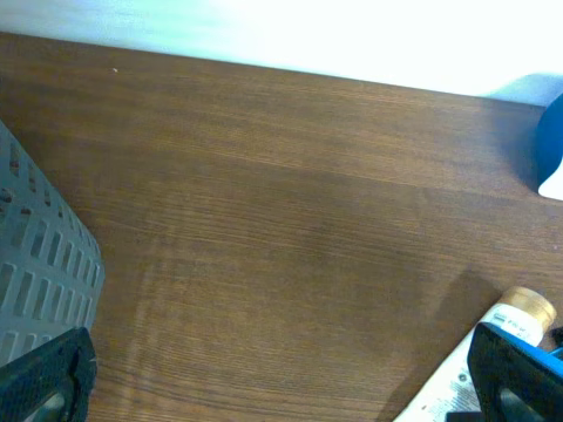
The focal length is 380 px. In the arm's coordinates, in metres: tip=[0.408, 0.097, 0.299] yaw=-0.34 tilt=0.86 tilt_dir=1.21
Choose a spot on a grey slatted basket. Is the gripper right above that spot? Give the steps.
Grey slatted basket: pixel (6, 267)
Spot straight below the gripper: (272, 367)
Error right in the image ≈ -0.159 m
Error up in the image ≈ 0.049 m
Image right, in the arm's axes = (cos(yaw), sin(yaw)) = (cos(-0.34), sin(-0.34)) = (0.943, -0.333)
Image up, in the arm's axes = (-sin(yaw), cos(yaw)) = (0.333, 0.943)
Move = error right × image right + error up × image up = -0.159 × (0.943, -0.333) + 0.049 × (0.333, 0.943) = (-0.134, 0.099) m
Goal = tip + move = (0.408, 0.097) + (-0.134, 0.099) = (0.274, 0.196) m
Distance to move = √((-0.134)² + 0.099²) = 0.167 m
Lined up (within 0.02 m)? 0.167 ≥ 0.02, so no
